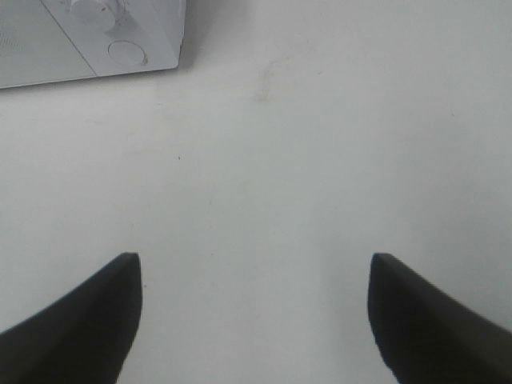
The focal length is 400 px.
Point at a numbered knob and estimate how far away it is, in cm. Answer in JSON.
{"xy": [98, 14], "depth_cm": 34.6}
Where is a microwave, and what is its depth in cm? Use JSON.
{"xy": [54, 40], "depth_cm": 39.5}
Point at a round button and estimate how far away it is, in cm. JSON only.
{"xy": [126, 54], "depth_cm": 41.2}
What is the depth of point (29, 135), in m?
0.435
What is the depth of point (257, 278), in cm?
33.5
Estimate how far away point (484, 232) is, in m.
0.326
